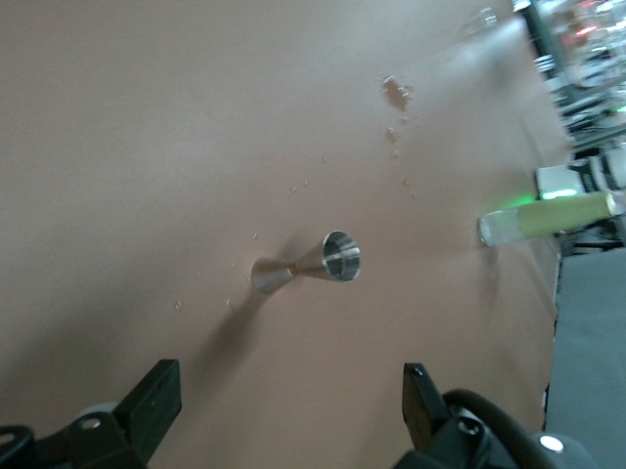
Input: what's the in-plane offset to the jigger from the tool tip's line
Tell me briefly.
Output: Jog 1.0 inches right and 1.0 inches up.
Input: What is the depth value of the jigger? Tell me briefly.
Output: 13.6 inches or so.
